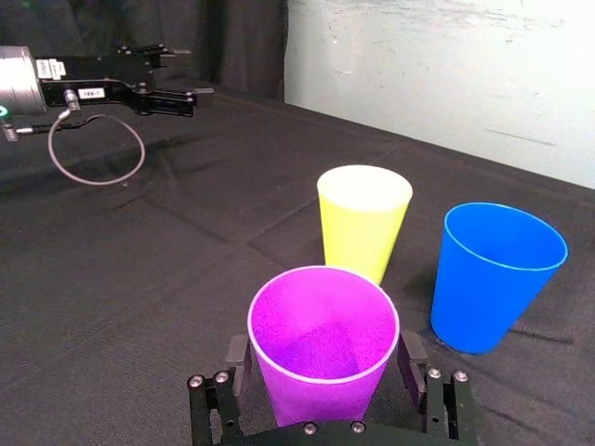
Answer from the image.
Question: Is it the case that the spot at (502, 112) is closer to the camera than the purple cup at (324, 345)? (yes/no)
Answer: no

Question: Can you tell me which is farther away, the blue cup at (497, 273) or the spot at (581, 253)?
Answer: the spot at (581, 253)

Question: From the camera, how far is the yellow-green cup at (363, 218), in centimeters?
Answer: 22.5cm

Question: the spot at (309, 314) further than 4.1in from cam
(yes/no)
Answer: yes

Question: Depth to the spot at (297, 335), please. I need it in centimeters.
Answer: 19.8cm

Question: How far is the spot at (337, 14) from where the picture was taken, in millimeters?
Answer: 828mm

